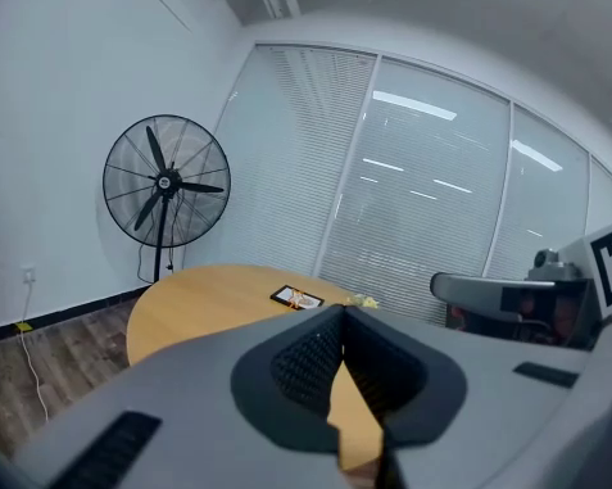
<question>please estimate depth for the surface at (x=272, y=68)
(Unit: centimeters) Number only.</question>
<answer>116.1</answer>
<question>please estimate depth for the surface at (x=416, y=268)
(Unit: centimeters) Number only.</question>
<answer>110.1</answer>
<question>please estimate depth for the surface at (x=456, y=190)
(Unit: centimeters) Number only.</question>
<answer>96.5</answer>
